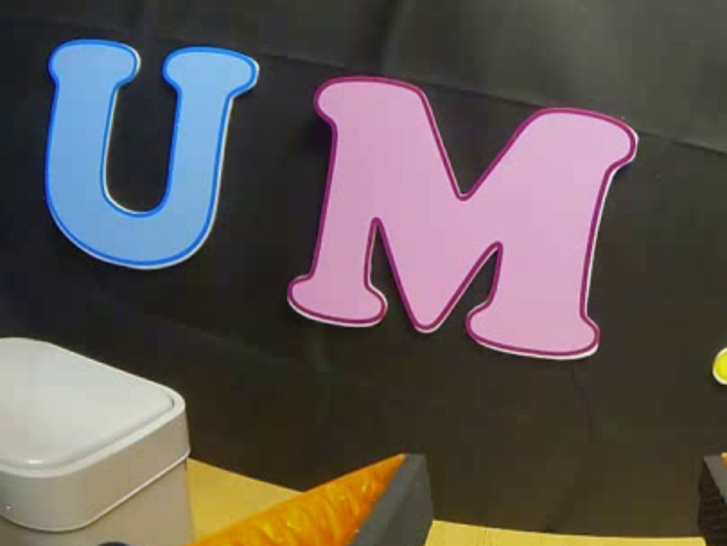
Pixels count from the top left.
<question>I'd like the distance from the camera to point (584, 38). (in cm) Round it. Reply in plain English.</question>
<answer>Relative to the camera, point (584, 38) sits at a depth of 61cm.</answer>
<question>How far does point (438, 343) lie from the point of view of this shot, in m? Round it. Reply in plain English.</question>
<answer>Point (438, 343) has a depth from the camera of 0.70m.</answer>
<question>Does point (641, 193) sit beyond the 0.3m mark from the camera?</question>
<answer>yes</answer>
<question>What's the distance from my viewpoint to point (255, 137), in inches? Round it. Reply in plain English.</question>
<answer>Measured from the camera, point (255, 137) is 27in away.</answer>
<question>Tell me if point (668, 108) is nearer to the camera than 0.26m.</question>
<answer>no</answer>
